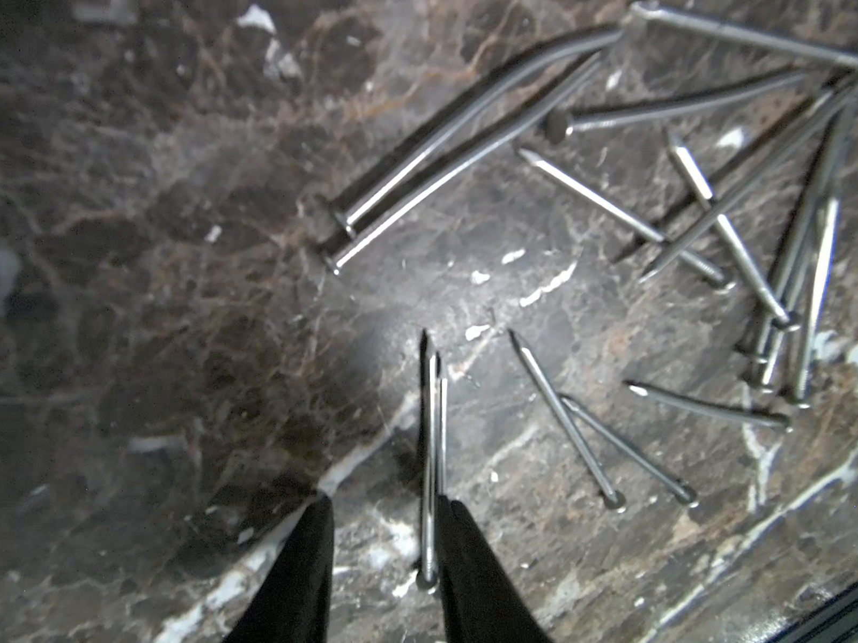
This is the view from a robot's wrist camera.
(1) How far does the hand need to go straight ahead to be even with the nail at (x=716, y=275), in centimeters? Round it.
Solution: I'd say 3 cm.
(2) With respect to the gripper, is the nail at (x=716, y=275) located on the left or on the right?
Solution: Looks like right.
